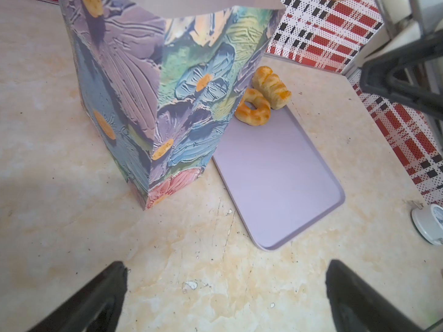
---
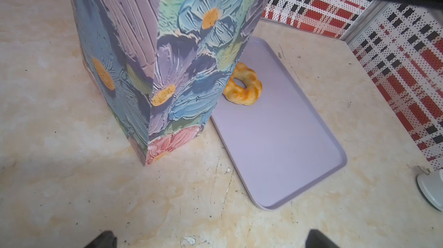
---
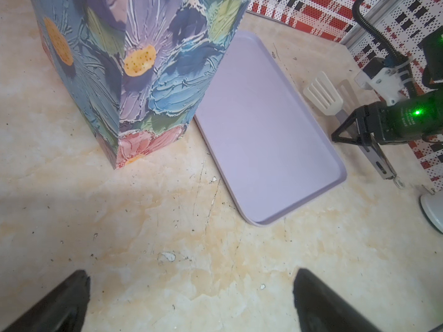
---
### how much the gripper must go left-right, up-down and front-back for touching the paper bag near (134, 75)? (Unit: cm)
left by 3.9 cm, up by 7.2 cm, forward by 10.1 cm

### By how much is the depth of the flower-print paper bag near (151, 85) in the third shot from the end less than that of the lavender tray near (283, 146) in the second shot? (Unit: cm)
25.9 cm

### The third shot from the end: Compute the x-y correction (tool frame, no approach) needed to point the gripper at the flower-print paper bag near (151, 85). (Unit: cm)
left by 4.8 cm, up by 6.6 cm

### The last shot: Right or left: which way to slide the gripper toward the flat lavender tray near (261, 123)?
right

